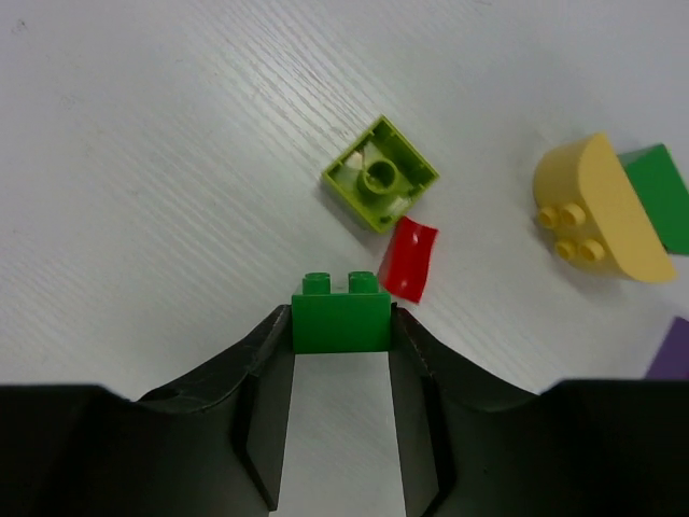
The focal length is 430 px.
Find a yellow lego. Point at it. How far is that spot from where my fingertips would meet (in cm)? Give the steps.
Where the fingertips would meet: at (340, 316), depth ≈ 14.9 cm
Yellow lego: at (587, 201), depth ≈ 15.4 cm
Forward = object depth - fingertip depth = 15.4 - 14.9 = 0.5 cm
Right of the fingertips ≈ 9.0 cm
Down from the fingertips ≈ -4.1 cm
Total distance = √(forward² + right² + down²) = √(0.5² + 9.0² + (-4.1)²) = 9.9 cm
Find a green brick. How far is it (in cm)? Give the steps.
Pixel: (334, 320)
Edges: (292, 313), (390, 311)
Size in pixels = √((390 - 292)² + (313 - 311)²) = 98 px
Real size ≈ 3.2 cm
Distance = focal length · real size / size in pixels = 430 · 3.2 / 98 = 14.0 cm
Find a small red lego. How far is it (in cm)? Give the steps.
Pixel: (403, 274)
Edges: (395, 295), (423, 225)
Size in pixels = √((423 - 395)² + (295 - 225)²) = 75 px
Real size ≈ 3.0 cm
Distance = focal length · real size / size in pixels = 430 · 3.0 / 75 = 17.2 cm
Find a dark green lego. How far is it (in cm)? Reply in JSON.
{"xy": [651, 171], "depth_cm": 15.6}
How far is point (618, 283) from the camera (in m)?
0.19
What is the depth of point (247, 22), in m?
0.17
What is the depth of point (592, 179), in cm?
15.4
